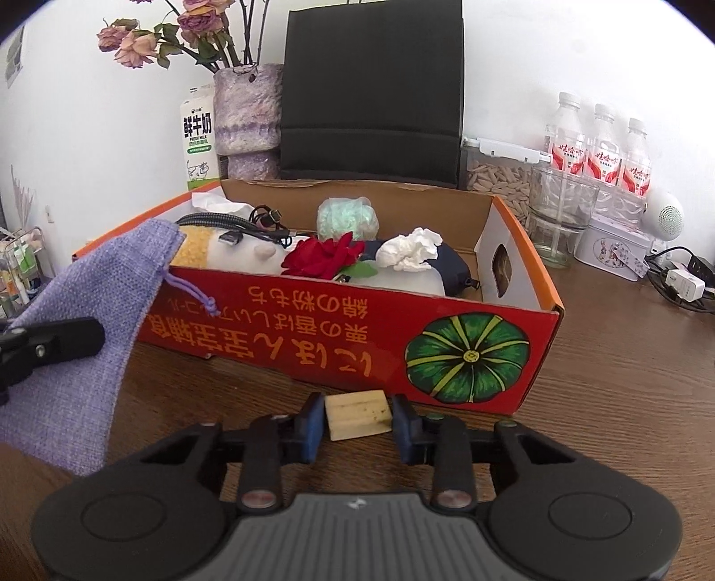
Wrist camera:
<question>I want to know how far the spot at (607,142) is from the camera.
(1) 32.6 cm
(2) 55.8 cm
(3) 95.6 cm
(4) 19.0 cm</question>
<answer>(1) 32.6 cm</answer>
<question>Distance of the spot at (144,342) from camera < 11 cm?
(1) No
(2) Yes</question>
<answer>(1) No</answer>
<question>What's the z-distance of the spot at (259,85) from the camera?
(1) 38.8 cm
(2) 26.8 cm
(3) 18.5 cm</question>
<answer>(1) 38.8 cm</answer>
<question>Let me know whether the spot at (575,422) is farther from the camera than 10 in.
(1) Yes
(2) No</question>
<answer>(2) No</answer>
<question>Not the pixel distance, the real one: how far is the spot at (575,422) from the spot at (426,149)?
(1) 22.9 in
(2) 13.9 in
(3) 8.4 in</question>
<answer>(2) 13.9 in</answer>
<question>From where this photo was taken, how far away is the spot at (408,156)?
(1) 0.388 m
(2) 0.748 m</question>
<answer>(1) 0.388 m</answer>
